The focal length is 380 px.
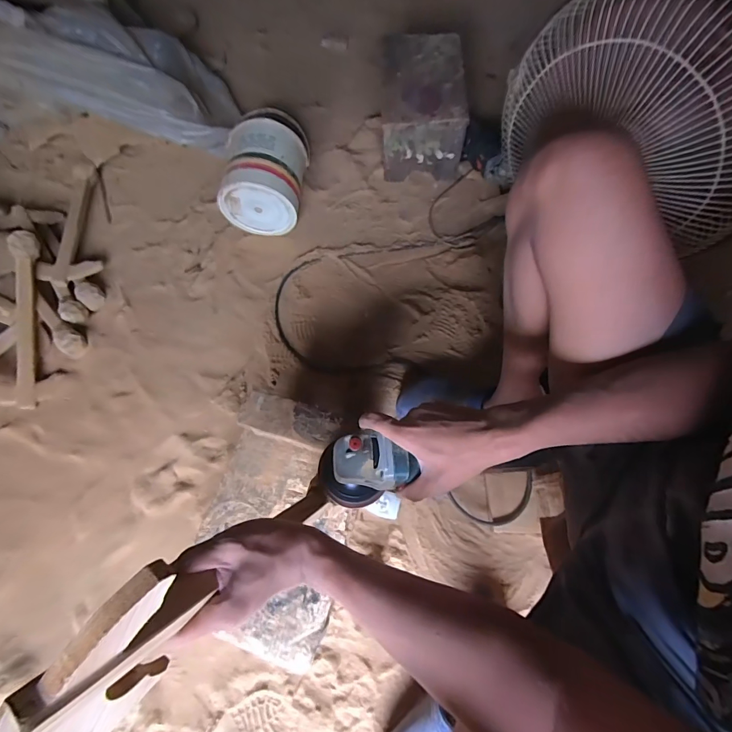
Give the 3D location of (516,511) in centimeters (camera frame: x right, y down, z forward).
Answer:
(26.2, 25.3, 65.9)

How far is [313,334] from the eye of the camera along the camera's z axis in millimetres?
838

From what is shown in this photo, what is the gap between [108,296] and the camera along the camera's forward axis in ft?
2.857

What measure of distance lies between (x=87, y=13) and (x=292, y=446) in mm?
1067

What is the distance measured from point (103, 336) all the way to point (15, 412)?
0.219 metres

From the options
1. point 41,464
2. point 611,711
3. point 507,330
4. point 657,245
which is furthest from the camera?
point 41,464

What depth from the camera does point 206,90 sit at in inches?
39.94

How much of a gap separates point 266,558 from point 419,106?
0.953m

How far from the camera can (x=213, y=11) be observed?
1143 millimetres

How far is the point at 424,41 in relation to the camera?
36.15 inches

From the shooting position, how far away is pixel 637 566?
333mm

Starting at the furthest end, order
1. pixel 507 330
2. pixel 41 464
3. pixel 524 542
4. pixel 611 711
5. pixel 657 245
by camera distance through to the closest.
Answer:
pixel 41 464 > pixel 524 542 > pixel 507 330 > pixel 657 245 > pixel 611 711

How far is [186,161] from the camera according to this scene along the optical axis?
40.18 inches

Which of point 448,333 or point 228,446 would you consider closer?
point 228,446

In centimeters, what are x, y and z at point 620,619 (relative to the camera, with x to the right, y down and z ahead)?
(22.9, 22.9, 34.2)

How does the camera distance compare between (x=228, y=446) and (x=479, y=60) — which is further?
(x=479, y=60)

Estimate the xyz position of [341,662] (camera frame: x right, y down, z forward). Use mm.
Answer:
(-39, 474, 605)

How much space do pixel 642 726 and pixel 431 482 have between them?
21.9 centimetres

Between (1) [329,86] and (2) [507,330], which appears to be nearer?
(2) [507,330]

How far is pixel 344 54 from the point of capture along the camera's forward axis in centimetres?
114.8

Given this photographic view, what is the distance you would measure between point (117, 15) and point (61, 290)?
761 millimetres

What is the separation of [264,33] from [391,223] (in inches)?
29.62

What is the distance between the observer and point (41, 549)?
2.259 feet
